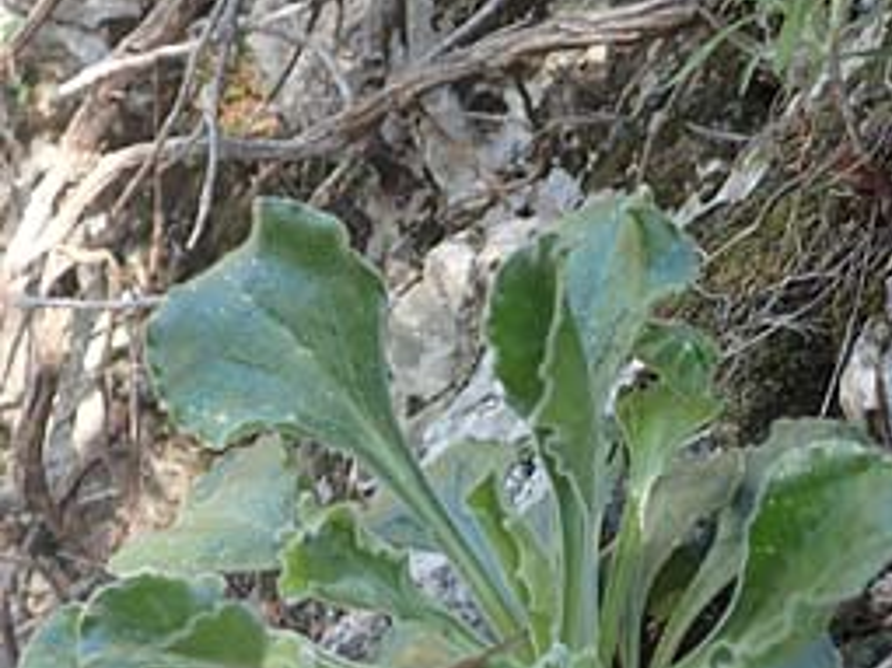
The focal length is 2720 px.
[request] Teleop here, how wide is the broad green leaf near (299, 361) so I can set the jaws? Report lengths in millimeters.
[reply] Approximately 64 millimeters.
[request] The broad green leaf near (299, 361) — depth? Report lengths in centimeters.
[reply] Approximately 75 centimeters.
